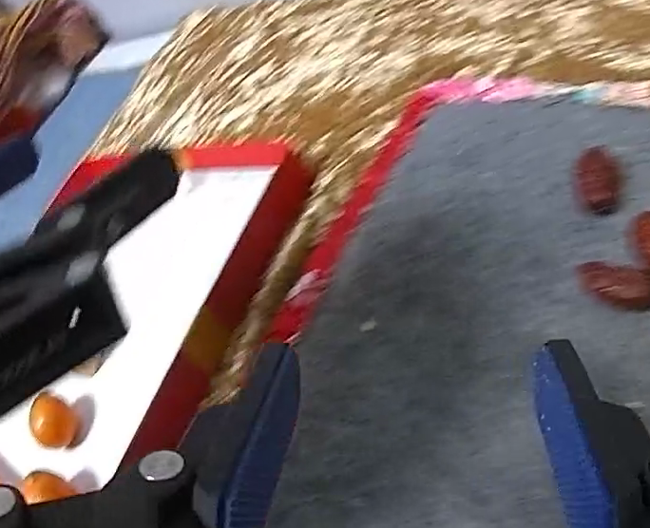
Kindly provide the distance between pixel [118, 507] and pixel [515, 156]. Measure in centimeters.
Approximately 23.9 centimeters.
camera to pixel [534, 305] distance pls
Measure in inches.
Approximately 8.8 inches.
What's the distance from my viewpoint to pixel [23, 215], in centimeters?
Approximately 59.2 centimeters.
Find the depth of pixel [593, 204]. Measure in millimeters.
Approximately 221 millimeters.
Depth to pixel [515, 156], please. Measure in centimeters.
Approximately 26.3 centimeters.
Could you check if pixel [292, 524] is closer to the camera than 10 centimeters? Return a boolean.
False
